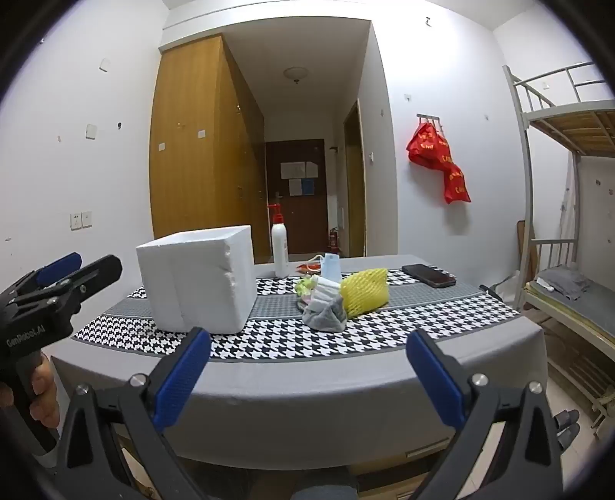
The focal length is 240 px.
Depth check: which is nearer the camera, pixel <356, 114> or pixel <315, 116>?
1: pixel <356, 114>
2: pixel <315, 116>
1
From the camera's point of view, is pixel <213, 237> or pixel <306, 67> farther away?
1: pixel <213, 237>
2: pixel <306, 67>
2
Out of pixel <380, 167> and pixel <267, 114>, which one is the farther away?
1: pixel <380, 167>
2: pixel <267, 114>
2
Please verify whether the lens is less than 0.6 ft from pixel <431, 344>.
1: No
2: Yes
2
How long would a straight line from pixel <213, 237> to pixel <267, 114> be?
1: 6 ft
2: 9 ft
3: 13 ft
3
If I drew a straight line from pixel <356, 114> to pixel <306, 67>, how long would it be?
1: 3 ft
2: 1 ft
1
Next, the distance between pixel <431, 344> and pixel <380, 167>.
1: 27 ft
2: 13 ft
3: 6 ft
3
